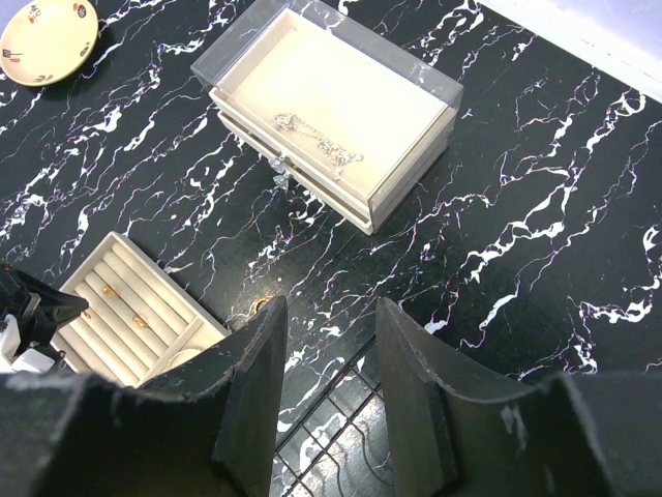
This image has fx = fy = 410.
Operator: camera to the point at column 555, row 132 distance pls
Options: 1194 millimeters | 725 millimeters | 440 millimeters
Robot: 440 millimeters
Operator: Please compare the point at column 283, row 249 and the point at column 538, row 355 and say which is nearer to the camera.
Options: the point at column 538, row 355 | the point at column 283, row 249
Robot: the point at column 538, row 355
Operator: Of the point at column 595, row 249 and the point at column 254, row 163, which sits deeper in the scene?
Options: the point at column 595, row 249 | the point at column 254, row 163
Robot: the point at column 254, row 163
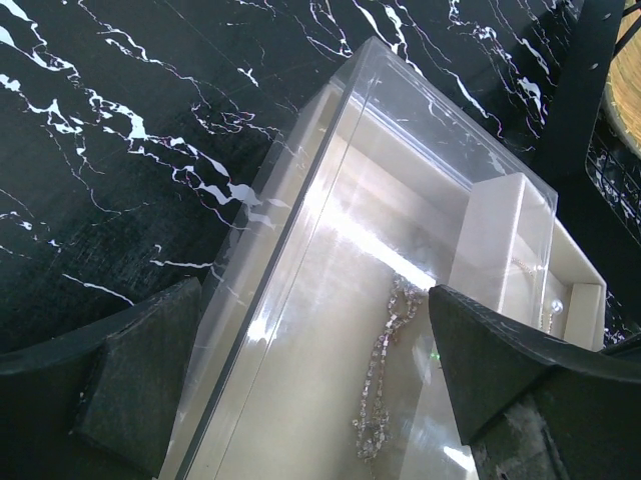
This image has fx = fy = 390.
Operator: camera to the point at column 370, row 419 distance pls
Options: 131 millimeters | 200 millimeters | 306 millimeters | 85 millimeters
Robot: 200 millimeters
Operator: Please compare the point at column 531, row 229 and the point at column 567, row 444 and say which is nearer to the camera.
Options: the point at column 531, row 229 | the point at column 567, row 444
Robot: the point at column 567, row 444
Operator: Of the point at column 530, row 20 and the point at column 223, row 85, which sits deeper in the scene?
Options: the point at column 530, row 20 | the point at column 223, row 85
Robot: the point at column 530, row 20
